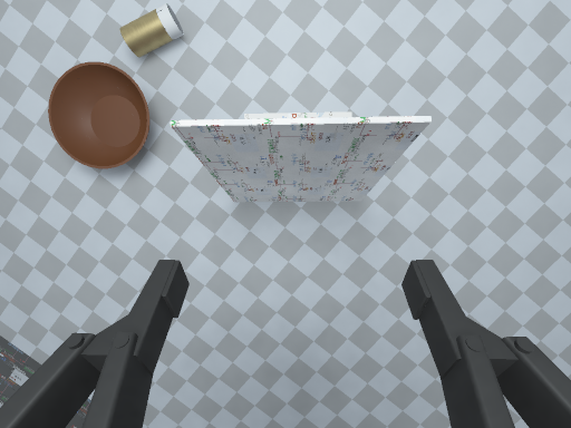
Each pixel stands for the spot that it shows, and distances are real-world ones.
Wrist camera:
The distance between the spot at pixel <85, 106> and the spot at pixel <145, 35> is 12.0 centimeters.
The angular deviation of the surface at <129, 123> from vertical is 90°.
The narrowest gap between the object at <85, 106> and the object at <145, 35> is 2.6 centimeters.
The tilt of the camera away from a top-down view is 9°.
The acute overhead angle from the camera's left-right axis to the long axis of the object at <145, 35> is 24°.
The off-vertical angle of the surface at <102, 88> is 50°.
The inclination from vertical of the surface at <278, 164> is 20°.
